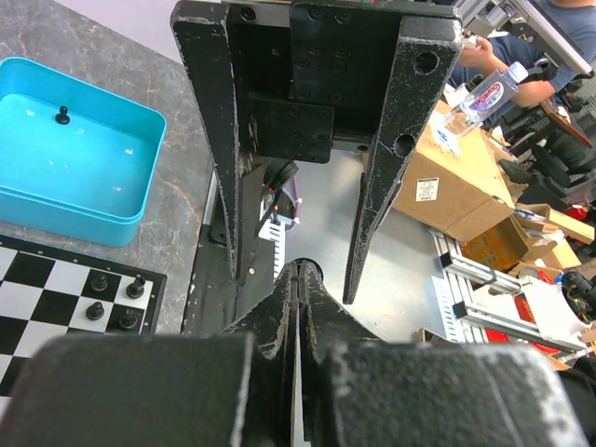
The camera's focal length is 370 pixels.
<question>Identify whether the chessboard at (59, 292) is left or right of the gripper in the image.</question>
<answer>Left</answer>
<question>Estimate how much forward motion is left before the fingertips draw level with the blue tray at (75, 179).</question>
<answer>Roughly 24.3cm</answer>
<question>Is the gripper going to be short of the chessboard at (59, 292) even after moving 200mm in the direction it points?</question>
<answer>No</answer>
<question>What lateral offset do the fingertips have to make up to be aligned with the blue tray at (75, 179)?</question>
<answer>27.0cm left</answer>
